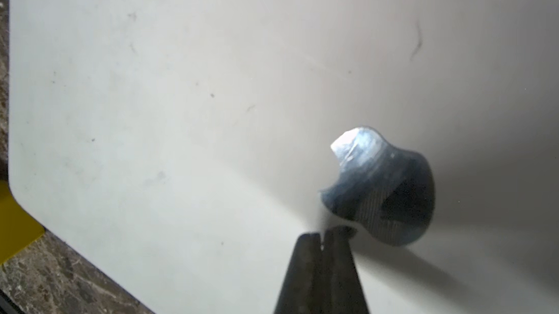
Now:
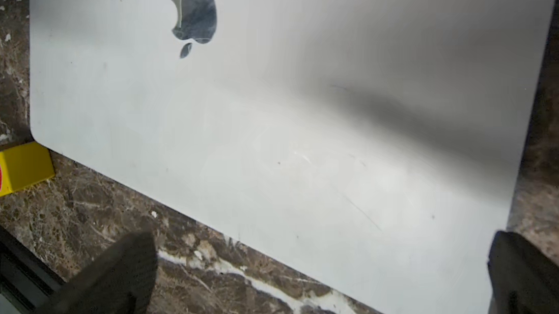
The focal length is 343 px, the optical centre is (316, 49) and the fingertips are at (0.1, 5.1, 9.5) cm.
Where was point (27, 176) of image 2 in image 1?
[3, 249]
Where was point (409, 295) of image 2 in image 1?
out of view
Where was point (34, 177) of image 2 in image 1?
[15, 249]
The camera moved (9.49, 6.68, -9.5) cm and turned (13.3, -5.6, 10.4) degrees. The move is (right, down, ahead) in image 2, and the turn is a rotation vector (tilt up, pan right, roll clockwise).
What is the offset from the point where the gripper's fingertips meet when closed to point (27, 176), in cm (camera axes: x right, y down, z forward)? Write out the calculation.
Match in image 1: (3, 249)
Lens distortion: small
With the camera's turn undone = (3, 249) rotated by (-13.3, 5.6, -10.4) degrees = (57, 412)
Shift in y = 412 - 176 = 236 px
Pixels from centre = 412 - 49 = 363 px
Depth = (focal length · move down - pixels from centre · move ahead) / shift = (343 · 6.68 - 363 · (-9.5)) / 236 = (2291.24 - (-3448.5)) / 236 = 5739.74 / 236 = 24.3 cm
Right of the camera ≈ -20.6 cm
Down from the camera ≈ 8.4 cm
Offset = (right, down, depth) - fingertips = (-20.6, 8.4, 24.3) - (0.1, 5.1, 9.5) = (-20.7, 3.3, 14.8) cm
Would closing now pinch that exact spot? no
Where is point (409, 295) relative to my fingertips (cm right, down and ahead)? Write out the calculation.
Match in image 1: out of view, so can't triangulate
Depth ≈ 15.0 cm
Right of the camera ≈ 4.0 cm
Down from the camera ≈ 10.1 cm
Offset = (right, down, depth) - fingertips = (4.0, 10.1, 15.0) - (0.1, 5.1, 9.5) = (3.9, 5.0, 5.5) cm
Would closing now pinch that exact spot? no
